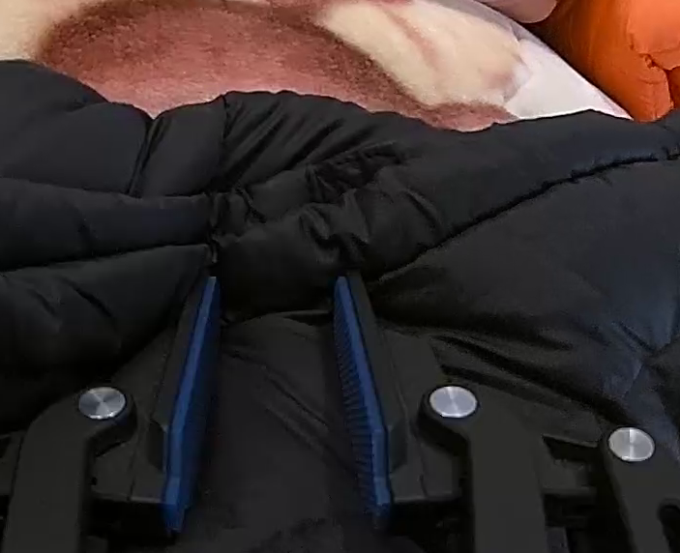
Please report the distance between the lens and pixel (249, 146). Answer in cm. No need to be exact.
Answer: 13 cm
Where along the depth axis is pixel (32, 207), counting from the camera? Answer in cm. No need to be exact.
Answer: 9 cm
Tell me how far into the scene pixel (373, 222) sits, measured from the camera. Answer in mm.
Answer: 118 mm
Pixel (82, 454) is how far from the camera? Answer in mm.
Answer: 66 mm
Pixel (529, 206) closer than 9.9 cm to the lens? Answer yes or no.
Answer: No
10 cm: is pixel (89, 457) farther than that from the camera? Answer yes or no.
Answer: No
